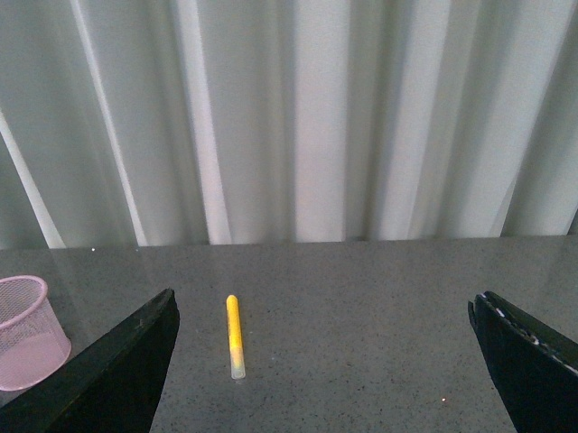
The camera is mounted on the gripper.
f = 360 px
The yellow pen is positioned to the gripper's left.
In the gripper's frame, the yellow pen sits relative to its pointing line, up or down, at 0.29 meters down.
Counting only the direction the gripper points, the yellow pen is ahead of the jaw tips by 0.24 meters.
